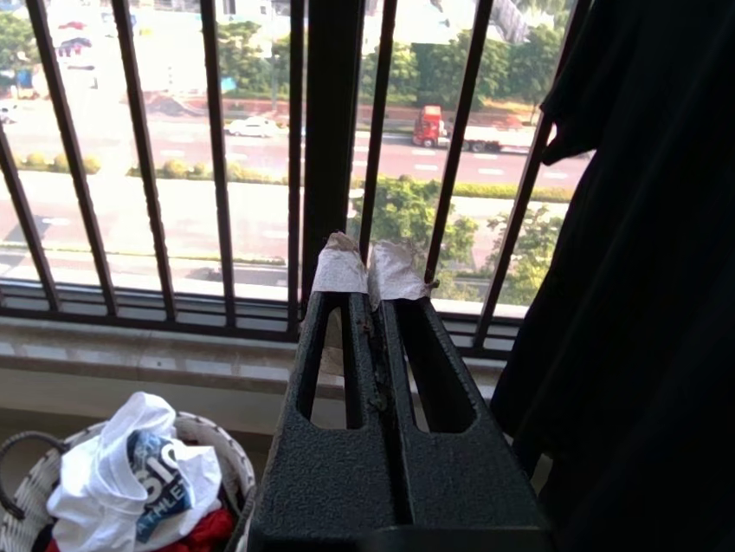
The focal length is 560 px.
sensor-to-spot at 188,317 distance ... 1143 mm.
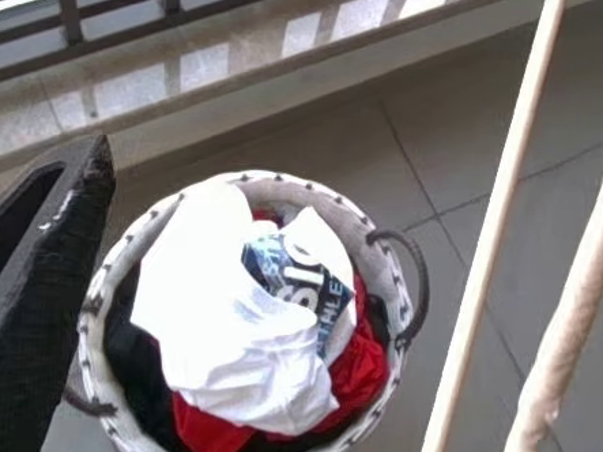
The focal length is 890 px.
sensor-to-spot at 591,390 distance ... 1381 mm.
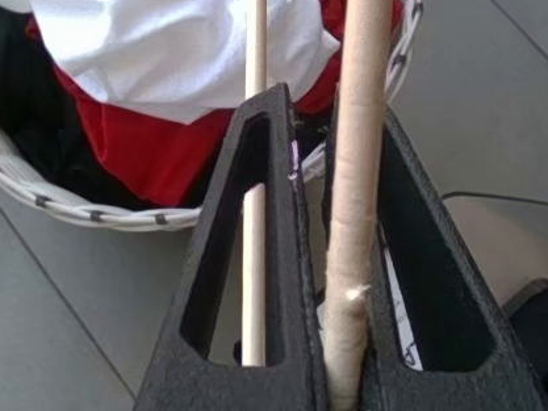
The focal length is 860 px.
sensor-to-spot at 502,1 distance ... 1009 mm.
